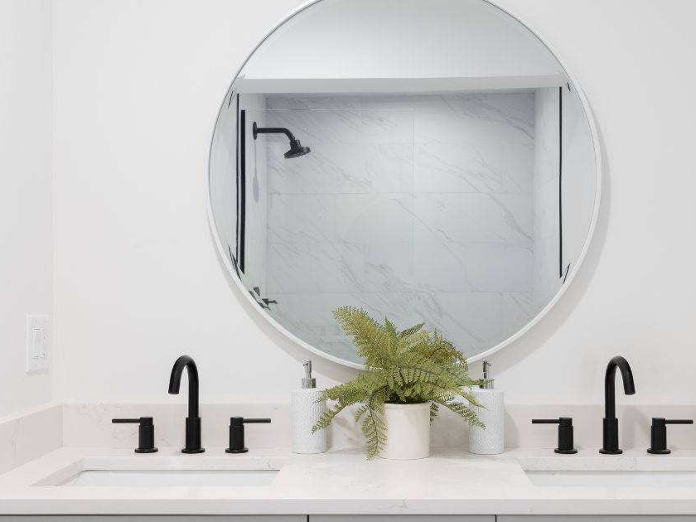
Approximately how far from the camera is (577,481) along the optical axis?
5.65 feet

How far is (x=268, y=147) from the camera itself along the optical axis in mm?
1905

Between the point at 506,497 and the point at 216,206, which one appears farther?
the point at 216,206

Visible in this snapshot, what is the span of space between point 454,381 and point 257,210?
64cm

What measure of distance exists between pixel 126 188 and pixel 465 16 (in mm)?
922

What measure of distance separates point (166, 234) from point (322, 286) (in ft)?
1.32

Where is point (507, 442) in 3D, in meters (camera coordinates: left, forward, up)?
(-0.38, 1.84, -0.43)

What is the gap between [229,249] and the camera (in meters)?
1.90

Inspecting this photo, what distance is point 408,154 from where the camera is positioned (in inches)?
73.9

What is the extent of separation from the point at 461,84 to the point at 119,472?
1.20m

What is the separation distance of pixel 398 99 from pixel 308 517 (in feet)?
3.23

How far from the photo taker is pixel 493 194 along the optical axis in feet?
6.09

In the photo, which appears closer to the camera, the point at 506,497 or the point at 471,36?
the point at 506,497

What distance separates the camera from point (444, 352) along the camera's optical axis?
1742 millimetres

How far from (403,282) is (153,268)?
61 cm

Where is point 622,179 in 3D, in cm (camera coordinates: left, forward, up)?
(-66, 185, 20)

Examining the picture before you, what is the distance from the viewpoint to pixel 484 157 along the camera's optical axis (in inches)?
73.3

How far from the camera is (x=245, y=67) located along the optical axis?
6.28 feet

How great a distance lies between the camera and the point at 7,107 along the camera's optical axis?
174 cm

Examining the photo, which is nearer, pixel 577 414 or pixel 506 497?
pixel 506 497

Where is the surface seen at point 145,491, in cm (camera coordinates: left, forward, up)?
(38, 150, -43)
